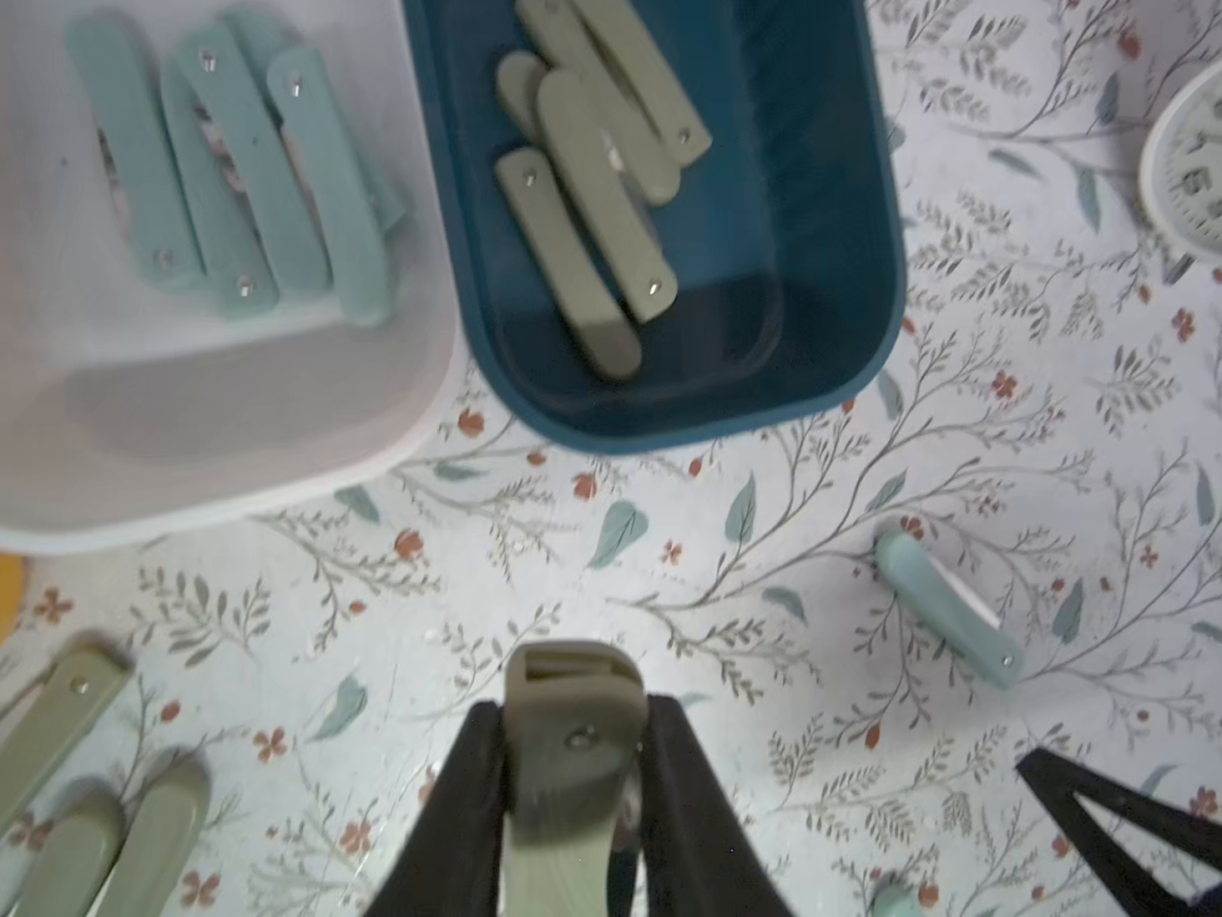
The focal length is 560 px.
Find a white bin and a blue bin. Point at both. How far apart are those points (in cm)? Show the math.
White bin: pixel (67, 410), depth ≈ 20.2 cm
Blue bin: pixel (779, 225), depth ≈ 25.4 cm
Difference across the image ≈ 28.5 cm
Depth difference = 25.4 - 20.2 = 5.2 cm
Total distance = sqrt(difference across the image^2 + depth difference^2) = sqrt(28.5^2 + 5.2^2) = 29.0 cm
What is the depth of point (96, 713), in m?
0.20
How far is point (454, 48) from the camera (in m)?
0.23
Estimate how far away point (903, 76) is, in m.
0.28
